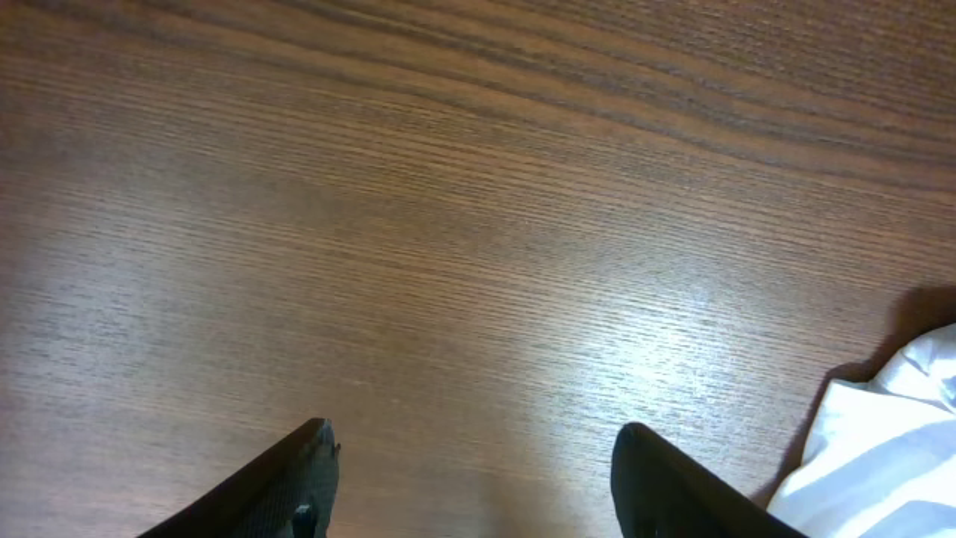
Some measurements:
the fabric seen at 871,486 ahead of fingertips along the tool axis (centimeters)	9.6
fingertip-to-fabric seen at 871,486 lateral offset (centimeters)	19.0 to the right
